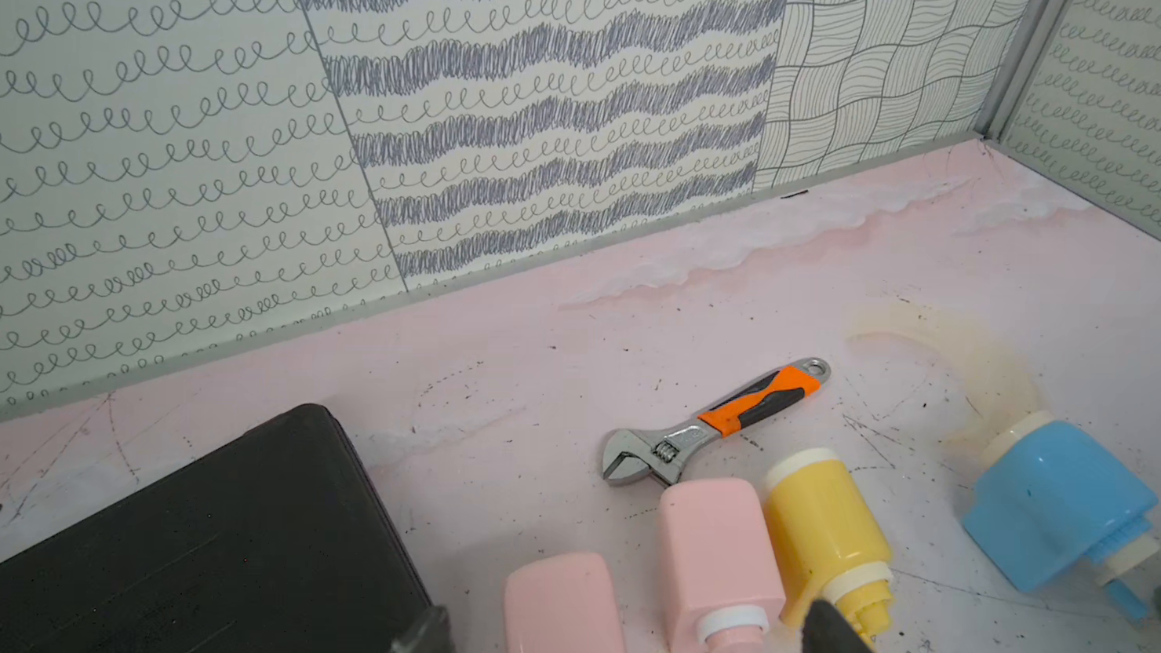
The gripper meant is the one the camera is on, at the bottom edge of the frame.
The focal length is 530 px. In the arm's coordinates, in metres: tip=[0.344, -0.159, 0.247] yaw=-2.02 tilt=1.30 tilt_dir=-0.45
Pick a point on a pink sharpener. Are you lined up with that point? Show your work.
Pink sharpener: at (725, 594)
Spot straight below the gripper: below the picture
Offset right in the picture ≈ 0.043 m
Offset up in the picture ≈ 0.070 m
Picture right, in the arm's axes = (cos(yaw), sin(yaw)) = (cos(-2.02), sin(-2.02)) = (-0.434, -0.901)
Picture up, in the arm's axes = (-sin(yaw), cos(yaw)) = (0.901, -0.434)
Move = offset right · picture right + offset up · picture up = 0.043 · (-0.434, -0.901) + 0.070 · (0.901, -0.434) = (0.044, -0.069) m
New position = tip + move = (0.344, -0.159) + (0.044, -0.069) = (0.388, -0.228) m
Distance to move = √(0.044² + (-0.069)²) = 0.082 m
Lined up (within 0.02 m)? 0.082 ≥ 0.02, so no
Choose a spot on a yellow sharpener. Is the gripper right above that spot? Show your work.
Yellow sharpener: at (829, 541)
Spot straight below the gripper: below the picture
Offset right in the picture ≈ 0.097 m
Offset up in the picture ≈ 0.091 m
Picture right, in the arm's axes = (cos(yaw), sin(yaw)) = (cos(-2.02), sin(-2.02)) = (-0.434, -0.901)
Picture up, in the arm's axes = (-sin(yaw), cos(yaw)) = (0.901, -0.434)
Move = offset right · picture right + offset up · picture up = 0.097 · (-0.434, -0.901) + 0.091 · (0.901, -0.434) = (0.040, -0.127) m
New position = tip + move = (0.344, -0.159) + (0.040, -0.127) = (0.384, -0.286) m
Distance to move = √(0.040² + (-0.127)²) = 0.133 m
Lined up (within 0.02 m)? 0.133 ≥ 0.02, so no
